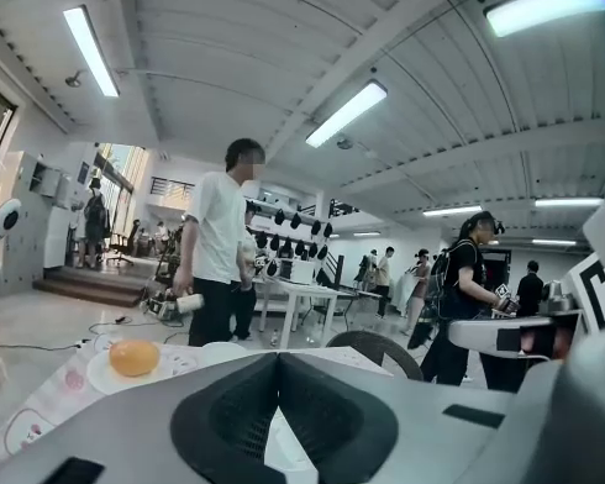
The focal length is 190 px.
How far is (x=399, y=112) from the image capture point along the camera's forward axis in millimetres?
2034

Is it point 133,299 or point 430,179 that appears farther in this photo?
point 430,179

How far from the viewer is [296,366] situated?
8.8cm

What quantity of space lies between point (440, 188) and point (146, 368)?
4743 mm

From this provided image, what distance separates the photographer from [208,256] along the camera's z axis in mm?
964

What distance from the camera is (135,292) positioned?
2126 millimetres

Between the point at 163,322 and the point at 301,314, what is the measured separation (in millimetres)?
2150

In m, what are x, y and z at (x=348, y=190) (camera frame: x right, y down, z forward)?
(1.071, -1.182, 4.295)

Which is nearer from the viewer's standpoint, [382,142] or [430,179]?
[382,142]

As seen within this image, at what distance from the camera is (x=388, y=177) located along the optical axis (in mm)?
3465

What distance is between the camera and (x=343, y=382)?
0.221ft

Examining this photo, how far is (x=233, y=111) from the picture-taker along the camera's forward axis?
232.6 cm

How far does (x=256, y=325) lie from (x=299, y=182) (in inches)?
116.22

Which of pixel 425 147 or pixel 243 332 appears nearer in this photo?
pixel 243 332

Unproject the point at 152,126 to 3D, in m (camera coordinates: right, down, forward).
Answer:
(-2.264, -1.922, 2.180)

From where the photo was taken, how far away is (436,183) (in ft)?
11.03

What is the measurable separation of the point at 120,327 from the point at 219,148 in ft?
11.03

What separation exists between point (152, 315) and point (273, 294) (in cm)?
224.1

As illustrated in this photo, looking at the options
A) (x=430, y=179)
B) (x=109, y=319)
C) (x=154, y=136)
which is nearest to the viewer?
(x=109, y=319)

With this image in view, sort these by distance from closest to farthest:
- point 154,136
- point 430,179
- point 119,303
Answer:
point 119,303 < point 154,136 < point 430,179

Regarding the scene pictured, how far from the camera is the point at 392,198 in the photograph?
442.4 cm

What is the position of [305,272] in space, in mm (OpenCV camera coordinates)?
(39, 350, 2157)

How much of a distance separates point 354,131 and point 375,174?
134.0cm
